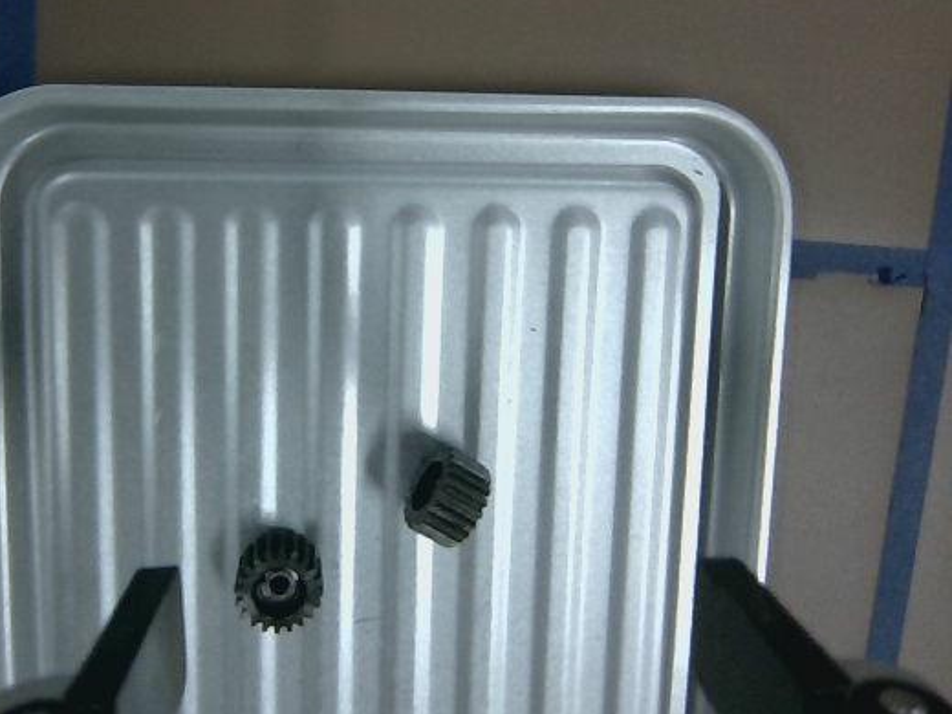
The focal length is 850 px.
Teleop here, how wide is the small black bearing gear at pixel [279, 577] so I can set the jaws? 2.1 centimeters
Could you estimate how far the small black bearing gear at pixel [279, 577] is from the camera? 21.2 centimeters
